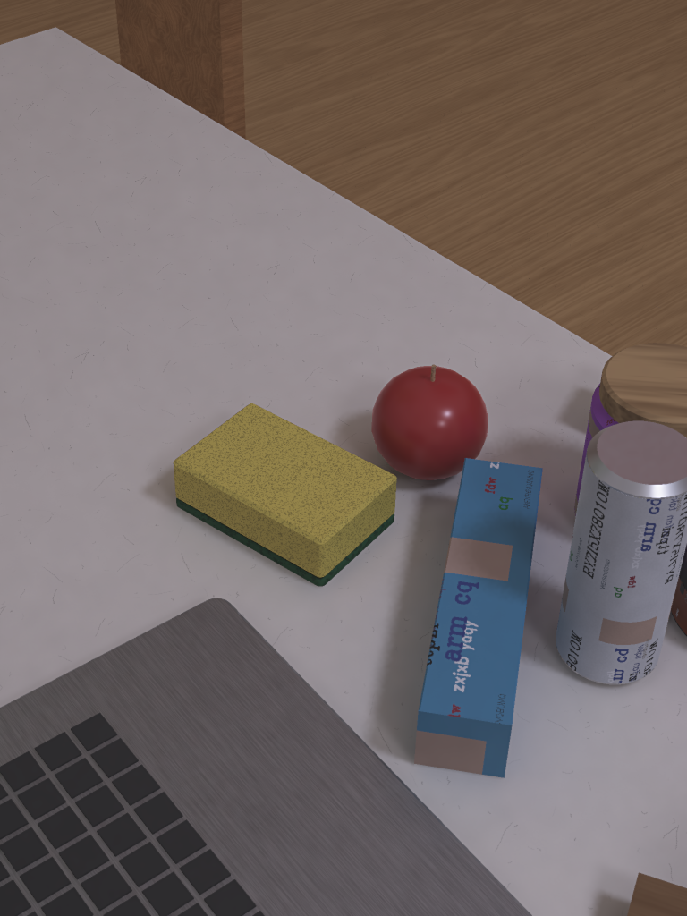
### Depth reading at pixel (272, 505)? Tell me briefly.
Pixel (272, 505) appears at a camera distance of 764 millimeters.

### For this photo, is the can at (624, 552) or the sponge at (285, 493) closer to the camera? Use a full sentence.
Of the can at (624, 552) and the sponge at (285, 493), nearest the camera position is the can.

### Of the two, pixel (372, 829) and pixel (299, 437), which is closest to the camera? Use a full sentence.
Of pixel (372, 829) and pixel (299, 437), the one in front from the camera's view is pixel (372, 829).

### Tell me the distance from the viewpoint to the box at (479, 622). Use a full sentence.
The box at (479, 622) appears at a camera distance of 694 millimeters.

